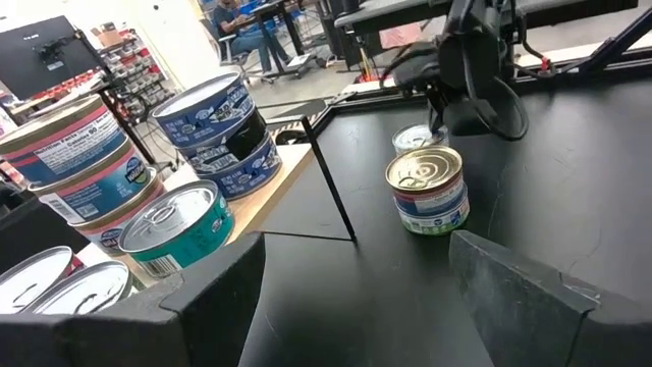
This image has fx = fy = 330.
Prompt: For alignment with the blue-labelled round tin at (211, 107), how much vertical motion in the tool frame does the gripper need?
(a) down by 0.9 inches (b) up by 0.9 inches
Response: (b) up by 0.9 inches

Prompt: left shift needed to align gripper with the blue-labelled round tin at (211, 107)?
(a) Yes (b) No
Response: (a) Yes

Prompt: remaining fingertip advance to the blue can at (85, 197)?
(a) 4.0 inches (b) 5.8 inches (c) 2.8 inches
Response: (b) 5.8 inches

Prompt: How far in front of the end effector tip, along its axis, is the blue-labelled round tin at (211, 107)?
(a) 7.0 inches (b) 3.8 inches
Response: (a) 7.0 inches

